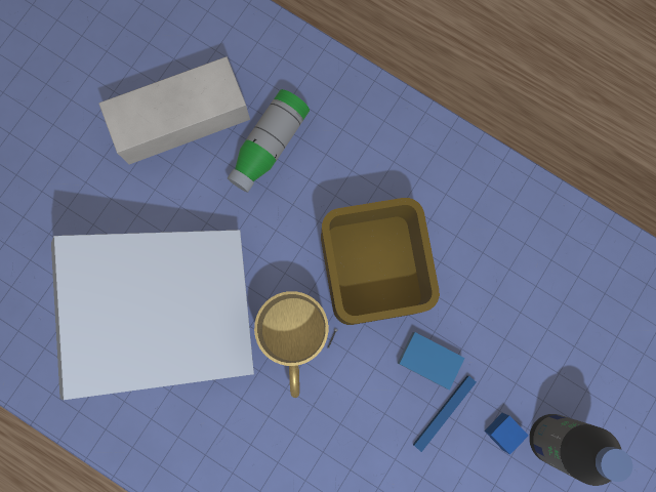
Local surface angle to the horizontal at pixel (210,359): 25 degrees
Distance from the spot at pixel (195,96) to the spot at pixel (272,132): 3.9 inches
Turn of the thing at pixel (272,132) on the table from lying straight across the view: 57 degrees
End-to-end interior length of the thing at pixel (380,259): 4.4 inches
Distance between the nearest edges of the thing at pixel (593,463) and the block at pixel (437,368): 4.3 inches
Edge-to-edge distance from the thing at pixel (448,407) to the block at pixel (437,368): 0.4 inches
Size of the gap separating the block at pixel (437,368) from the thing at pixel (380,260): 0.8 inches
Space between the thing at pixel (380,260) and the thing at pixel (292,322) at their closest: 0.5 inches
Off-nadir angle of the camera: 8 degrees
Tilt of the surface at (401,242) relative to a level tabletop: 0 degrees
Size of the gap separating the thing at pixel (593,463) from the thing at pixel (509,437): 0.4 inches
